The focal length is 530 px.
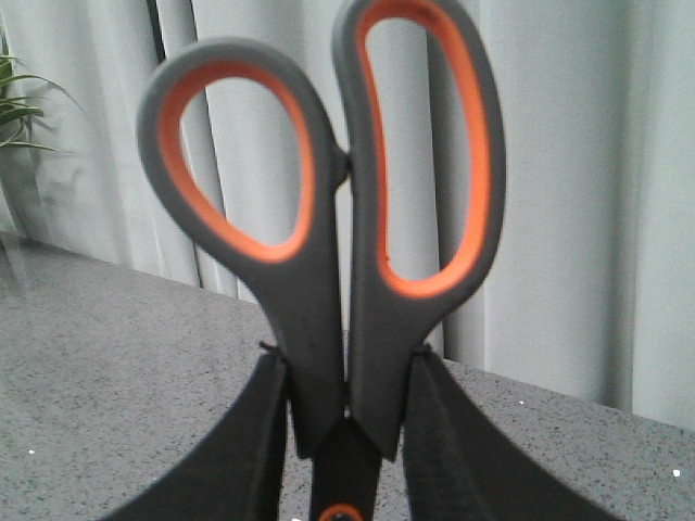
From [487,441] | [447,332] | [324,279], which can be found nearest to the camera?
[487,441]

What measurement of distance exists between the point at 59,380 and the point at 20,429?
7.2cm

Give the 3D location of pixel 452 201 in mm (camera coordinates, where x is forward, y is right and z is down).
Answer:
(481, 91, -43)

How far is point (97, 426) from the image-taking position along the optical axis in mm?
426

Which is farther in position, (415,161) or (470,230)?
(415,161)

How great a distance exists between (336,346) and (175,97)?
6.7 centimetres

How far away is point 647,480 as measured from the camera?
34.5 centimetres

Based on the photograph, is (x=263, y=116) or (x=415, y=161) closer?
(x=415, y=161)

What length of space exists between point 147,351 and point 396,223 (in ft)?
0.931

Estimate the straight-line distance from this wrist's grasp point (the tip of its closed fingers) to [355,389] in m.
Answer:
0.006

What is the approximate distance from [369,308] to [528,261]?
0.328m

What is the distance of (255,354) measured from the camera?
523 mm

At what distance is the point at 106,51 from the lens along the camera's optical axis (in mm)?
669

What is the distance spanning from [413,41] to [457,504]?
0.426 m

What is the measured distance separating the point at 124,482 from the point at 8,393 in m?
0.191

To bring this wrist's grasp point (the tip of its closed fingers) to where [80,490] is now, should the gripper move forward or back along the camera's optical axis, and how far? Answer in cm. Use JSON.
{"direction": "forward", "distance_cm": 24.2}

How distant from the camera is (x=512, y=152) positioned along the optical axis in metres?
0.397

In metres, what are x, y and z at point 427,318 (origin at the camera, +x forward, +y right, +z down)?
(0.127, 0.018, 0.017)

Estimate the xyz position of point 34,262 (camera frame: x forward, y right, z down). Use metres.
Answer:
(0.824, -0.487, 0.020)

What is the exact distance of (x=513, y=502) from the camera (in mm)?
63

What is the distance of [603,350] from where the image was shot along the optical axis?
0.433 meters

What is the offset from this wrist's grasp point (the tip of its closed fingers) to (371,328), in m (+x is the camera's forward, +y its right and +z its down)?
(0.005, 0.004, -0.014)

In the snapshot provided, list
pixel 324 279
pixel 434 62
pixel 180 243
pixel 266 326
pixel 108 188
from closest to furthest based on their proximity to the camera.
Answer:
pixel 324 279 → pixel 434 62 → pixel 266 326 → pixel 180 243 → pixel 108 188

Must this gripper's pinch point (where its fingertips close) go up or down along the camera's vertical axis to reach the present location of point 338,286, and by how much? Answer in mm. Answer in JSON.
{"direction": "up", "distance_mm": 23}

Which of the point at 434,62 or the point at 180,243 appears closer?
the point at 434,62

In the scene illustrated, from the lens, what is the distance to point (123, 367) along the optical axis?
1.674 ft

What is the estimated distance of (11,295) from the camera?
0.702m
